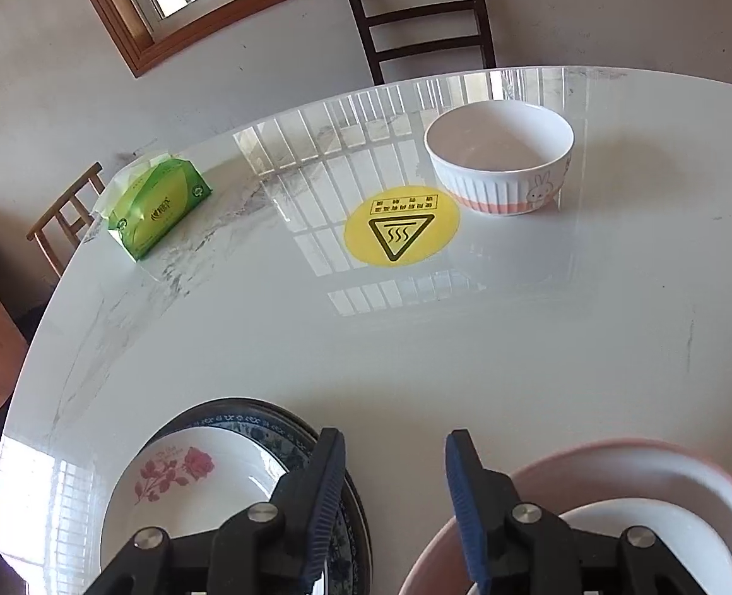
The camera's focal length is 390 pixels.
Quick one: depth of the spot at (69, 307)?
44.5 cm
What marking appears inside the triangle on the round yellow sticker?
Three wavy lines beneath a horizontal bar
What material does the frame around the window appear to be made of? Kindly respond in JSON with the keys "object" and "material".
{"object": "window frame", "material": "wood"}
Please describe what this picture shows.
The picture shows a glossy, pale round table holding plates, bowls, a green packet and a yellow warning sticker, with two dark gripper fingers in the foreground.
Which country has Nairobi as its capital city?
Kenya
